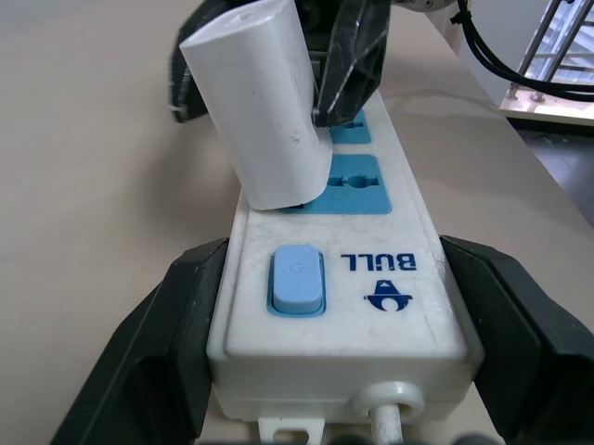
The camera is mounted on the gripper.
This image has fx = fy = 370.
what is distance of the blue switch seen at [297, 279] to the camera
A: 15.6 cm
B: 8.3 cm
C: 4.4 cm
D: 2.3 cm
Answer: B
How far into the scene is the white charger seen at [270, 103], counting from the camera?
A: 17.7 cm
B: 37.6 cm
C: 8.4 cm
Answer: C
Need depth of point [308, 261] from the camera.
A: 8.7 cm
B: 2.9 cm
C: 5.0 cm
D: 1.7 cm
Answer: A
Tell me how far it is between the white charger seen at [270, 103] and the blue switch seen at [297, 279].
A: 4.1 cm
B: 2.2 cm
Answer: A
How far away from the viewer does point [339, 394] sit?
A: 4.7 cm
B: 8.2 cm
C: 14.3 cm
Answer: B
distance camera point [125, 298]
A: 11.7 cm
B: 6.1 cm
C: 22.6 cm
Answer: A
How far is point [478, 366] from where the picture was taken?
A: 7.3 cm
B: 33.7 cm
C: 15.7 cm
D: 3.4 cm
Answer: A
